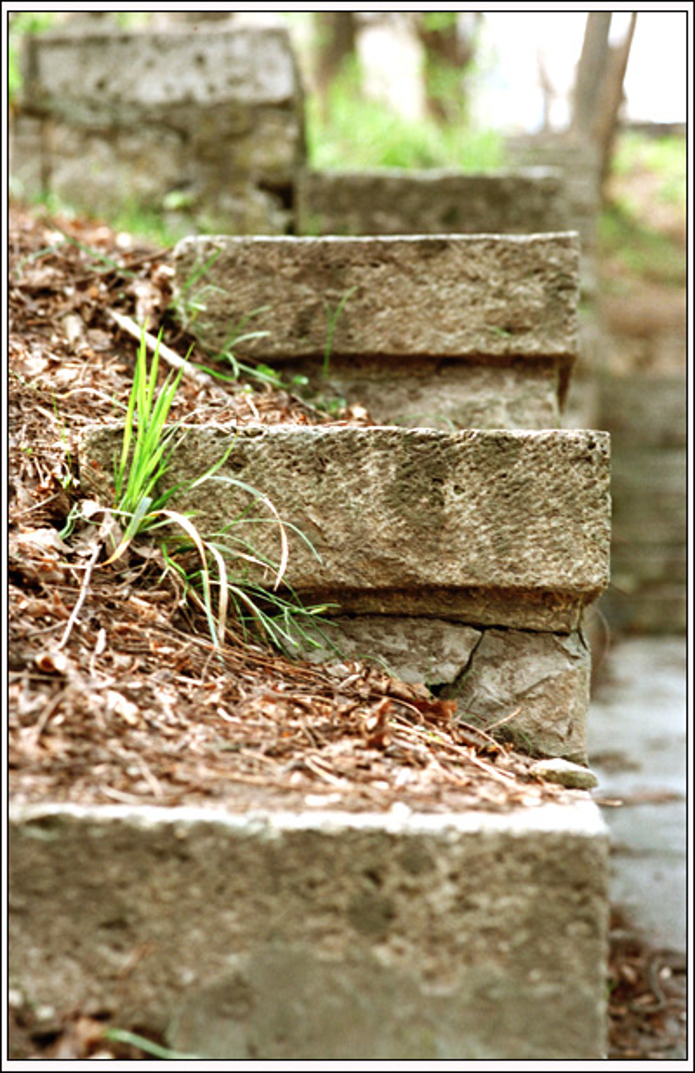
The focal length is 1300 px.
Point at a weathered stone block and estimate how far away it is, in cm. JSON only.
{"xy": [317, 927], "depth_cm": 94.2}
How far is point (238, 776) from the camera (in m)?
0.993
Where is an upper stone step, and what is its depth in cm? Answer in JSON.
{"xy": [409, 515], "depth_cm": 120.1}
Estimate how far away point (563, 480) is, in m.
1.182
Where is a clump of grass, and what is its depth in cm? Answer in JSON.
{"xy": [181, 531], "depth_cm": 120.2}
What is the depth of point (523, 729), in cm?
124.8
